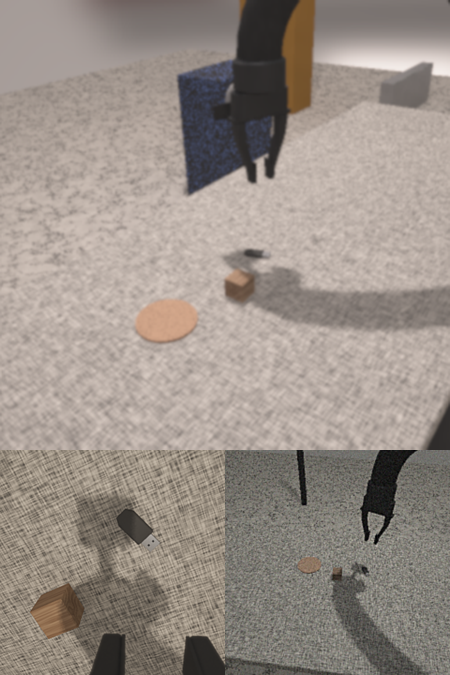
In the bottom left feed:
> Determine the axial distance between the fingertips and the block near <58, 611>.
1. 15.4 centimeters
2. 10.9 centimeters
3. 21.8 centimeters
2. 10.9 centimeters
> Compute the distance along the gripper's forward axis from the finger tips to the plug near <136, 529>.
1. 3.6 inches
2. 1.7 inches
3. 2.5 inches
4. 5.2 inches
4. 5.2 inches
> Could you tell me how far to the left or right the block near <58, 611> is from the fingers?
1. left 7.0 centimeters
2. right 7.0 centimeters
1. left 7.0 centimeters
